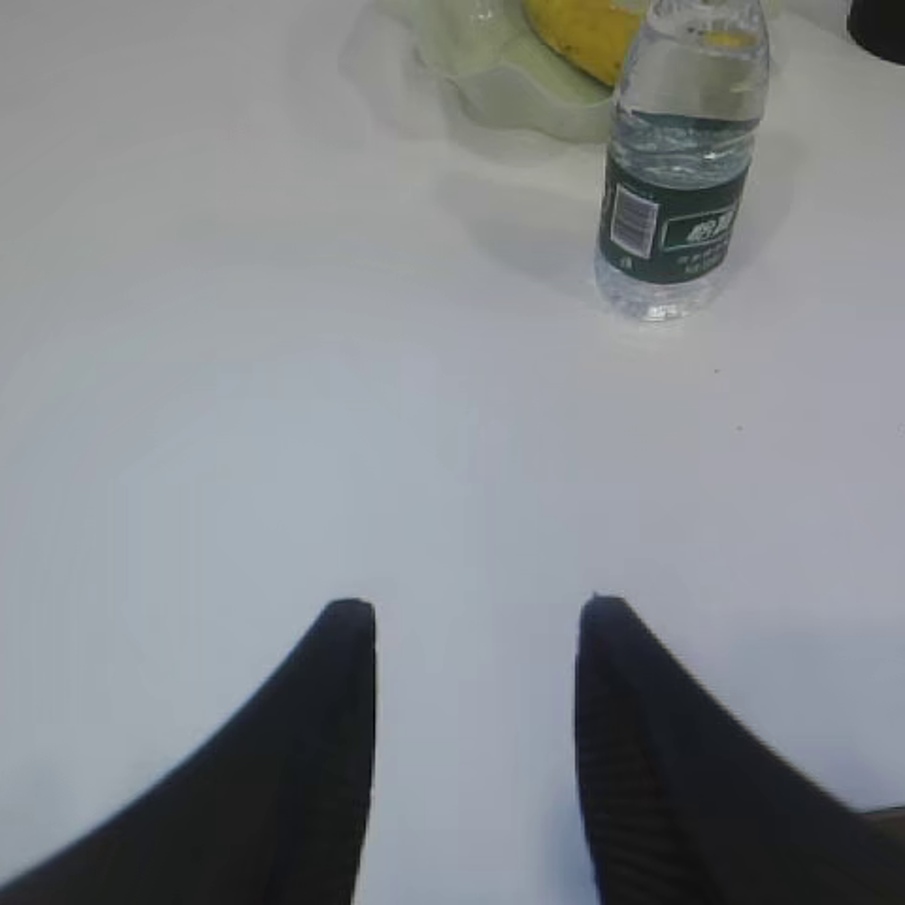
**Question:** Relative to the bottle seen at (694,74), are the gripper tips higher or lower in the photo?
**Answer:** Lower

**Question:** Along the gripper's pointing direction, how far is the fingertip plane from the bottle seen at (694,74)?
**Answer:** 265 mm

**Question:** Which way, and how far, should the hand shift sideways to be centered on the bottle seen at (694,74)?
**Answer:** Right 83 mm

